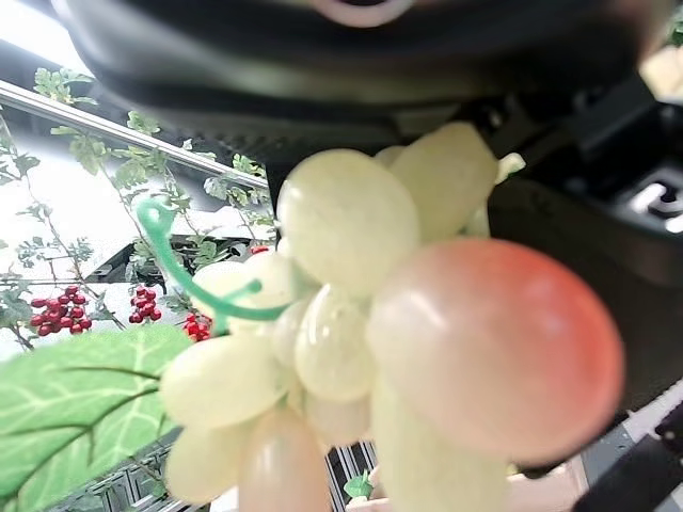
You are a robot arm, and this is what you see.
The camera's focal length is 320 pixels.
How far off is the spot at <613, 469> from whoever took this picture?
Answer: 3.9in.
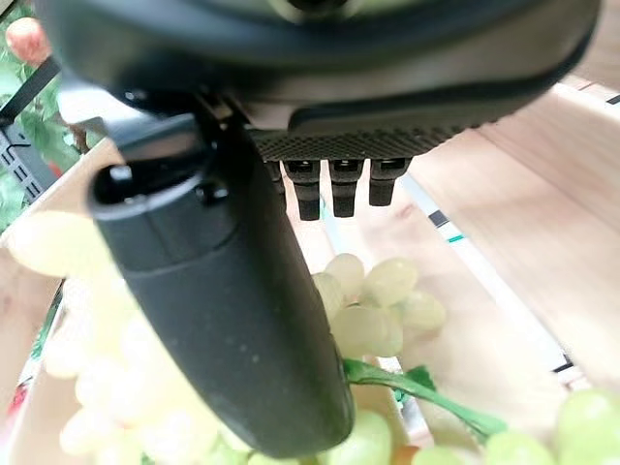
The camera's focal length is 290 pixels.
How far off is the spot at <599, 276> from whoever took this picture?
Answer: 4.7in.
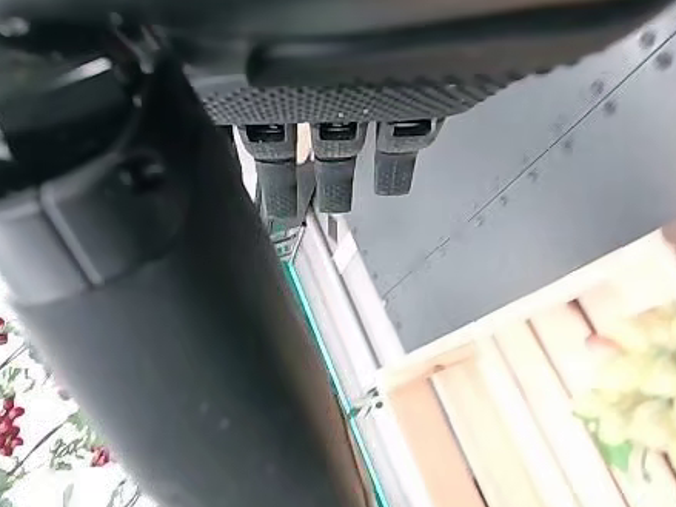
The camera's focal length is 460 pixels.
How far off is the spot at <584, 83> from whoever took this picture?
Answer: 14.6in.
